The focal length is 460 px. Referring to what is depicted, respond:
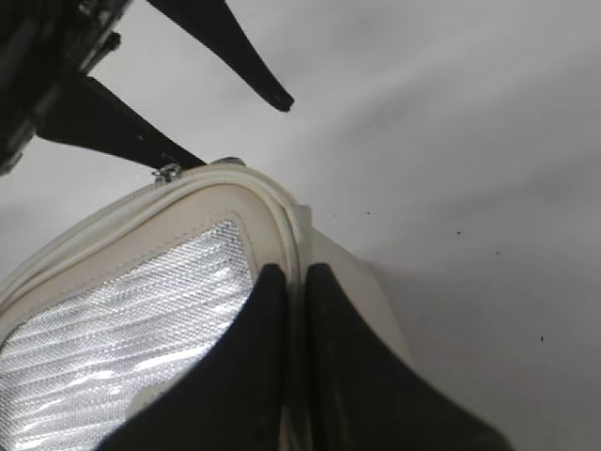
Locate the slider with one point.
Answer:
(167,171)

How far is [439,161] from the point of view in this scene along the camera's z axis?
0.27 meters

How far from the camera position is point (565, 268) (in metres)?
0.23

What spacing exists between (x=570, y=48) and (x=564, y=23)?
0.65 inches

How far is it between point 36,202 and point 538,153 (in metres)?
0.38

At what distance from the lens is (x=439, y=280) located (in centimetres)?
25.4

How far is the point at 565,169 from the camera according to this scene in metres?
0.25

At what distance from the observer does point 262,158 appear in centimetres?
32.0

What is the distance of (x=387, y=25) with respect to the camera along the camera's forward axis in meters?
0.31

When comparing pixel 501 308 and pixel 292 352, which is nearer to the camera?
pixel 292 352

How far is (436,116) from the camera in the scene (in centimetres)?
28.1

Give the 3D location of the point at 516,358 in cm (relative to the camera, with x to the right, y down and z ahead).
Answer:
(10.6, 7.4, 23.1)

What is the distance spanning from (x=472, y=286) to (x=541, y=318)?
35 mm

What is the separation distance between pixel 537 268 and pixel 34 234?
37.1 cm

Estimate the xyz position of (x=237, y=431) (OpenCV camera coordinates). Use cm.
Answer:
(-0.8, 2.8, 5.8)

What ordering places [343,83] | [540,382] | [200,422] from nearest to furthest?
1. [200,422]
2. [540,382]
3. [343,83]

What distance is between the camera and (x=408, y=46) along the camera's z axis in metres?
0.30
